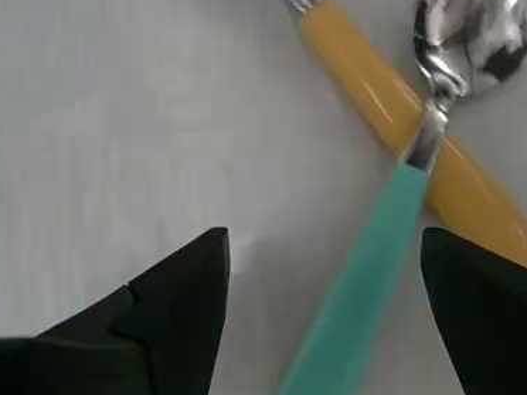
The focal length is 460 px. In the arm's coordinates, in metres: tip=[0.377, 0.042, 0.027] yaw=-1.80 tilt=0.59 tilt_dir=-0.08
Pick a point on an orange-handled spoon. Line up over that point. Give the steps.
Orange-handled spoon: at (393, 94)
Where the gripper would land: (328, 256)
Gap right in the picture ≈ 0.022 m
Gap up in the picture ≈ 0.048 m
Picture right, in the arm's axes = (cos(yaw), sin(yaw)) = (cos(-1.80), sin(-1.80)) = (-0.227, -0.974)
Picture up, in the arm's axes = (-sin(yaw), cos(yaw)) = (0.974, -0.227)
Move = gap right · picture right + gap up · picture up = 0.022 · (-0.227, -0.974) + 0.048 · (0.974, -0.227) = (0.042, -0.032) m
New position = tip + move = (0.377, 0.042) + (0.042, -0.032) = (0.419, 0.010) m
Distance to move = √(0.042² + (-0.032)²) = 0.053 m
Lined up before moving (within 0.02 m)? 0.053 ≥ 0.02, so no
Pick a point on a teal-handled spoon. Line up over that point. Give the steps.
Teal-handled spoon: at (471, 65)
Where the gripper would land: (328, 256)
Gap right in the picture ≈ 0.046 m
Gap up in the picture ≈ 0.056 m
Picture right, in the arm's axes = (cos(yaw), sin(yaw)) = (cos(-1.80), sin(-1.80)) = (-0.227, -0.974)
Picture up, in the arm's axes = (-sin(yaw), cos(yaw)) = (0.974, -0.227)
Move = gap right · picture right + gap up · picture up = 0.046 · (-0.227, -0.974) + 0.056 · (0.974, -0.227) = (0.044, -0.058) m
New position = tip + move = (0.377, 0.042) + (0.044, -0.058) = (0.421, -0.016) m
Distance to move = √(0.044² + (-0.058)²) = 0.073 m
Lined up before moving (within 0.02 m)? 0.073 ≥ 0.02, so no
